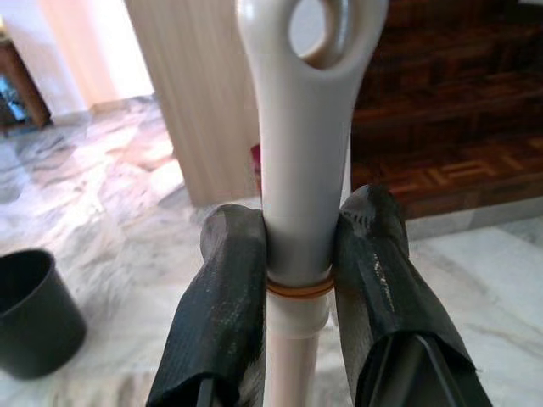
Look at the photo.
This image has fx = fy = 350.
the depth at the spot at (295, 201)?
0.081 meters
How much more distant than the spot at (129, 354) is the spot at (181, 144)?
0.410 meters
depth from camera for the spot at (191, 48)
1.193 meters
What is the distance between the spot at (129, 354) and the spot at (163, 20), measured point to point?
1.047 meters
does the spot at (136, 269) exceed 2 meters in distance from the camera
no
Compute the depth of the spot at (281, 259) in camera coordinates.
0.090 meters
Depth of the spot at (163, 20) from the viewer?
1.138 meters
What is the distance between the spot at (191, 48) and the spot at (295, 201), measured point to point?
1.265 meters
